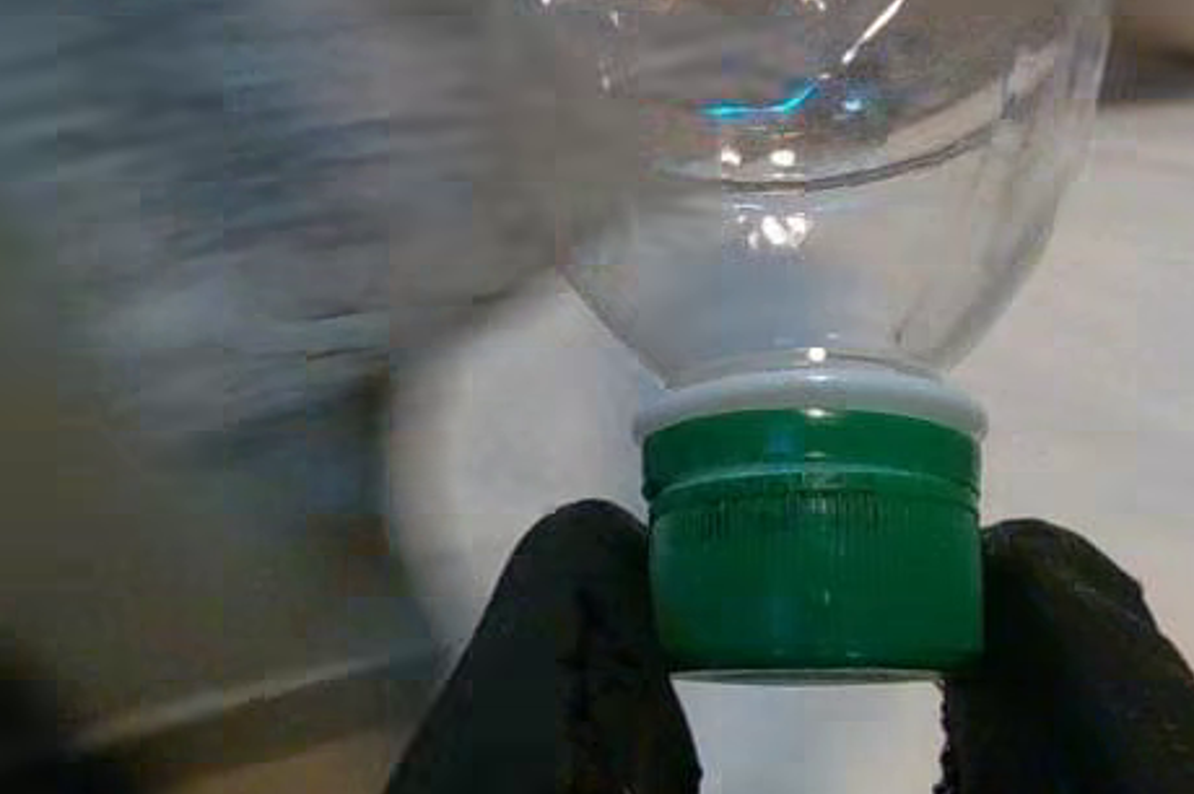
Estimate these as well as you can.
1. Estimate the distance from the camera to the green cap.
about 3.0 in
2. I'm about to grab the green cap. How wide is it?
about 1.0 in
